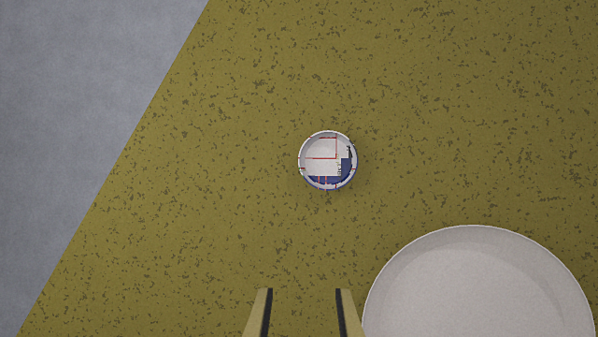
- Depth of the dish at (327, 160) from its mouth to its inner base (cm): 0.9cm
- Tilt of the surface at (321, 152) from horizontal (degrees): 0 degrees
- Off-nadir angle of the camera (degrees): 7 degrees
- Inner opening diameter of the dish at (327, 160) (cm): 6.0cm
